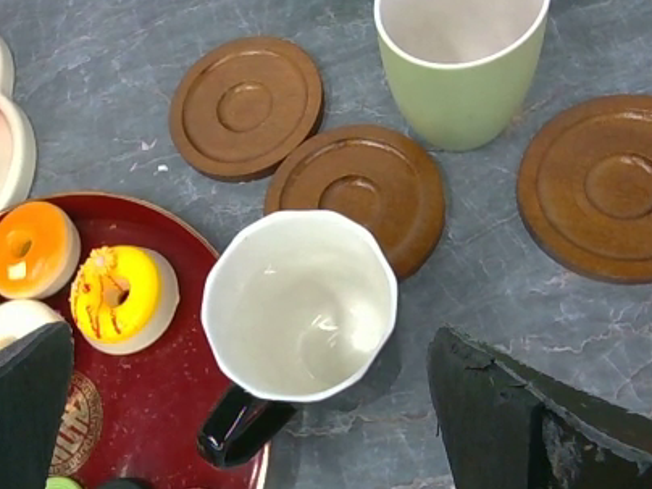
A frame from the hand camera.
Operator: please estimate depth for pixel (576, 83)
A rough figure will do.
Robot: ~40 cm
Operator: What's the depth of pixel (236, 455) in this frame? A rough figure will do.
Robot: ~27 cm
Operator: Quick one: depth of pixel (304, 16)? A rough figure will do.
Robot: ~46 cm
Operator: Depth estimate for pixel (515, 391), please. A rough figure will do.
Robot: ~11 cm
Operator: what depth is pixel (254, 354) at
A rough figure will do.
Robot: ~29 cm
